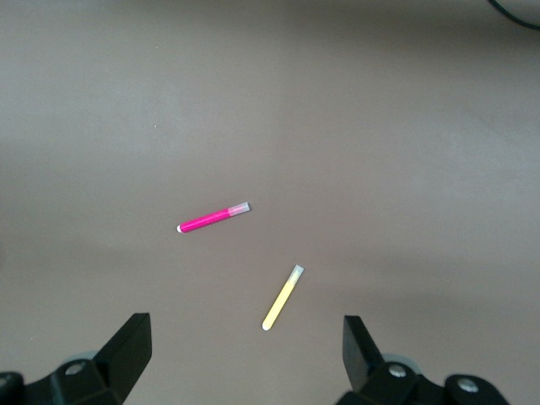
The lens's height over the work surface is 57.1 centimeters.
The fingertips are 41.4 centimeters off the work surface.
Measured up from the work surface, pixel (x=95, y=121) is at 0.0 centimeters.
